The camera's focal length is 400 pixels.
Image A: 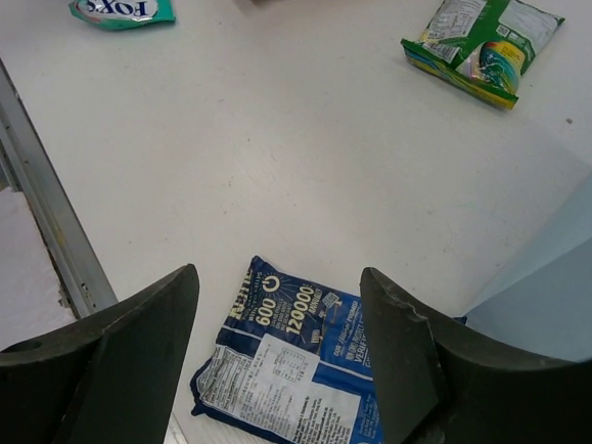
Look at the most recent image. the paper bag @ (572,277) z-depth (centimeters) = 20
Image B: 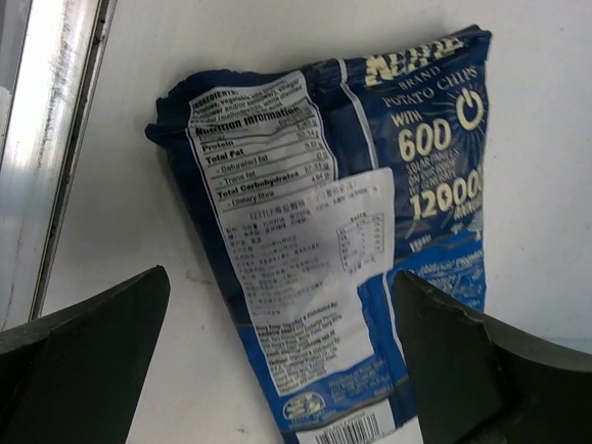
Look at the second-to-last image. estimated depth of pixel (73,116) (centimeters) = 49
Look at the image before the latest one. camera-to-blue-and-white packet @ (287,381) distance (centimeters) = 31
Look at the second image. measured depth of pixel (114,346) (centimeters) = 10
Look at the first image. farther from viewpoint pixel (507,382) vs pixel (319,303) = pixel (319,303)
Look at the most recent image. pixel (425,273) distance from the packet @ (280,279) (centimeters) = 8
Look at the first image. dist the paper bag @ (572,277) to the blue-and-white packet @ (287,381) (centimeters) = 21
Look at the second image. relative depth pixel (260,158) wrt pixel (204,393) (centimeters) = -6
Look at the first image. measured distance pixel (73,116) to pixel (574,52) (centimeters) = 59
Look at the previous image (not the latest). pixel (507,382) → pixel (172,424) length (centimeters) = 35
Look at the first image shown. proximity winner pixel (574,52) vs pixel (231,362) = pixel (231,362)
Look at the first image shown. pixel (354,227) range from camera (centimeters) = 39
